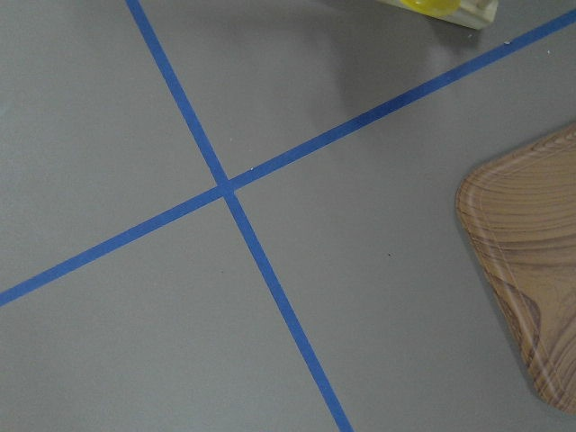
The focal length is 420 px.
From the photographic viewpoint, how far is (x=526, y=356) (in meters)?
0.339

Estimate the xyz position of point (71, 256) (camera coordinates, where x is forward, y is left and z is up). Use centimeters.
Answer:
(34.6, 17.9, -3.3)

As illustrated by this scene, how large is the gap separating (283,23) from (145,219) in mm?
199

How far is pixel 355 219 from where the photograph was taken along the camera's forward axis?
346 millimetres

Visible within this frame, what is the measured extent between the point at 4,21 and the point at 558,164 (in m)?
0.470

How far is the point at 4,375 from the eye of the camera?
346 millimetres

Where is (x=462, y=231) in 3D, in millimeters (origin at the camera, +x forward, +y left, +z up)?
(345, -144, -12)

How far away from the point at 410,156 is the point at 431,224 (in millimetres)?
59

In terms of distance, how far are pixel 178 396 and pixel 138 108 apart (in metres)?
0.241

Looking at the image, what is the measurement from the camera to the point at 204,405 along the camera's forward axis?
34.6 centimetres

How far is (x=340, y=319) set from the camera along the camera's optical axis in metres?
0.346

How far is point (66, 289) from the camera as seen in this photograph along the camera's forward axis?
1.135ft

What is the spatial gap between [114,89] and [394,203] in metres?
0.251

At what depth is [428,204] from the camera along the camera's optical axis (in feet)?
1.134

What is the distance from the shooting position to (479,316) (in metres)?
0.346

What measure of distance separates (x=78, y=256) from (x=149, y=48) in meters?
0.182

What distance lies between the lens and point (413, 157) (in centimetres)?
34.6

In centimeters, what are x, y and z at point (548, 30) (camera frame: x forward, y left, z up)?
(34.7, -21.8, 15.7)
